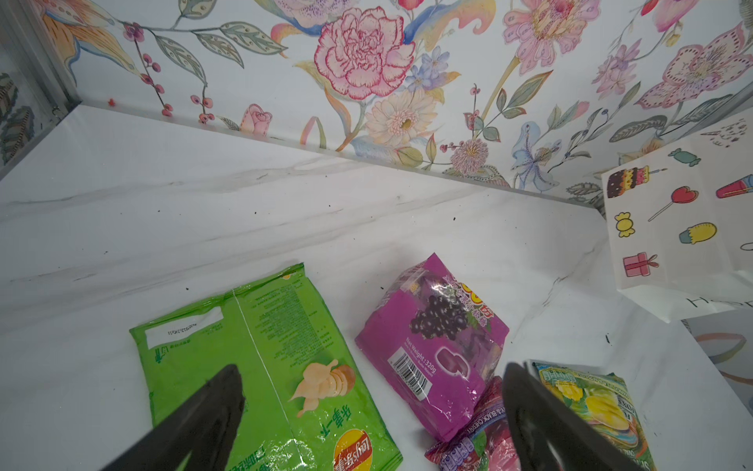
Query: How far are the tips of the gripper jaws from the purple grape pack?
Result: 8.2 inches
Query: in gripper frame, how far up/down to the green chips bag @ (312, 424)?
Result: down 6.8 inches
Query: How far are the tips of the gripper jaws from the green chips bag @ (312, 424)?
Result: 7.8 inches
